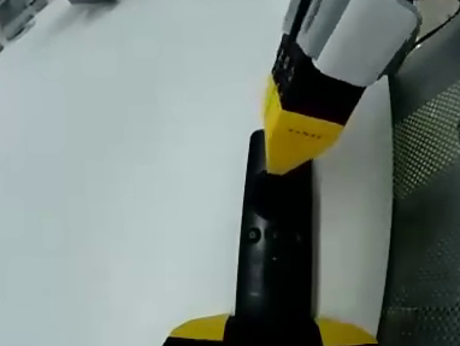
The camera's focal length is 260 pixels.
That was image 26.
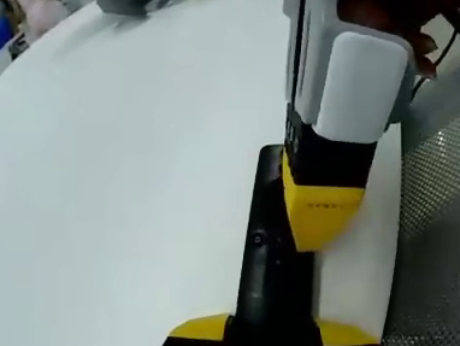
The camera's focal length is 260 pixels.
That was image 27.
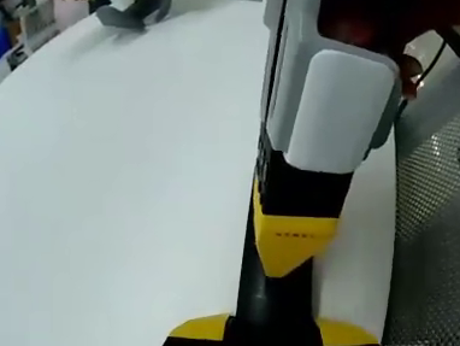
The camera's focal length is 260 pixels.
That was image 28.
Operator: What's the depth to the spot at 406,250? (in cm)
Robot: 13.3 cm
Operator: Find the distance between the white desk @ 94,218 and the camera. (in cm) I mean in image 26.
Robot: 16.7 cm
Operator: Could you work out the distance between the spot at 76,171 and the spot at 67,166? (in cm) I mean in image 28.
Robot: 2.0 cm
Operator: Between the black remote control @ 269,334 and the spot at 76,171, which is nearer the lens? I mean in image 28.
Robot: the black remote control @ 269,334
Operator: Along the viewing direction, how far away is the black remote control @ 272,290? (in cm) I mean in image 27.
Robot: 11.8 cm
